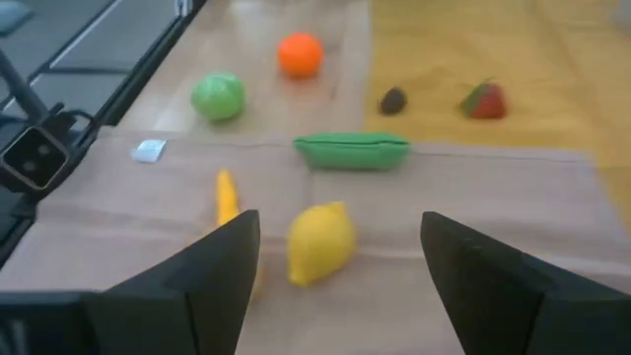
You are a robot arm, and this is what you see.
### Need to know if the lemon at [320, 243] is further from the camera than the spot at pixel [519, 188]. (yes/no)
No

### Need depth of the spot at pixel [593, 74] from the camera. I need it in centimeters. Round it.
Its depth is about 34 centimeters.

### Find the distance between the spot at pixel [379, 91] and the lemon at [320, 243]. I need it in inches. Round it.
~8 inches

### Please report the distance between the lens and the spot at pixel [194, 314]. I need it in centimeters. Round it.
It's about 6 centimeters away.

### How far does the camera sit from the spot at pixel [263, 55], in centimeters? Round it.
41 centimeters from the camera.

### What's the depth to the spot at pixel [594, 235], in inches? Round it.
It's 9 inches away.

